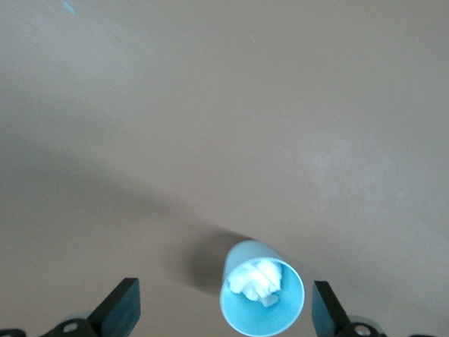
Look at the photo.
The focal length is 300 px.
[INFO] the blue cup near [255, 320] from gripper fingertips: 13 centimetres
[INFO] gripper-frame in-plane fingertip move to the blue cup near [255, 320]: 2 centimetres right; 7 centimetres down
